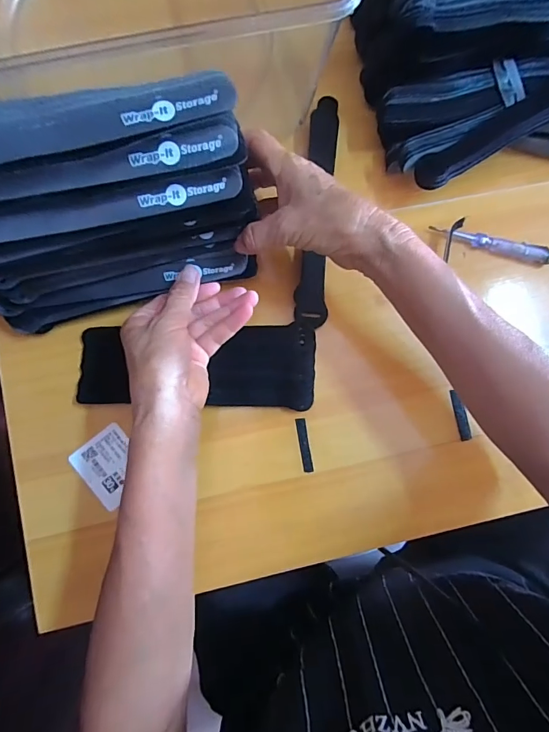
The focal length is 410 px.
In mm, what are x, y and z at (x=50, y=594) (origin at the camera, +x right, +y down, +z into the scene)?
(-182, 187, 344)

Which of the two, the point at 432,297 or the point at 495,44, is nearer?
the point at 432,297

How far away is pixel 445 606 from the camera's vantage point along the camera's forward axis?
1.011 feet

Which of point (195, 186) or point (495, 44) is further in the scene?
point (495, 44)

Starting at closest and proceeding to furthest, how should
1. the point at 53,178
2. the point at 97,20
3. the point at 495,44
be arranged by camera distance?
the point at 53,178, the point at 495,44, the point at 97,20

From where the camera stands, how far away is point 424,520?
14.02 inches

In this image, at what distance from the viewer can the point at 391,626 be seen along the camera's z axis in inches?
11.94

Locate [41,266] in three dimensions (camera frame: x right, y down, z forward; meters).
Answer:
(-0.169, -0.073, 0.310)

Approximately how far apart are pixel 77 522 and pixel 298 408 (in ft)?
0.687

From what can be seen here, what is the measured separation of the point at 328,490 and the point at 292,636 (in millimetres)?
149

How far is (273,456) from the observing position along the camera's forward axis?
0.363 m

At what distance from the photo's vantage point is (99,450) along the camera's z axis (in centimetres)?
36.1

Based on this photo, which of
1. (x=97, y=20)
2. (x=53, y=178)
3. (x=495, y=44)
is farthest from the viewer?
(x=97, y=20)

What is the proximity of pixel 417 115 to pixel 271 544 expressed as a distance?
15.91 inches

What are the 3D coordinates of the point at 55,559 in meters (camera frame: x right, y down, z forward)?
(-0.180, 0.160, 0.348)

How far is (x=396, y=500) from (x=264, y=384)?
0.156m

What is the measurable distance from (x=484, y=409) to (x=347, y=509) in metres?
0.150

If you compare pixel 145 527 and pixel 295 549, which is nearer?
pixel 145 527

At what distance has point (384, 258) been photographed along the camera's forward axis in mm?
274

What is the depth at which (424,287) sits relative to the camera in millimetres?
269

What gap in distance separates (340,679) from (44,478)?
0.275 metres

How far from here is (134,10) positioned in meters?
0.387

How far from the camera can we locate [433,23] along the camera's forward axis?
299 millimetres
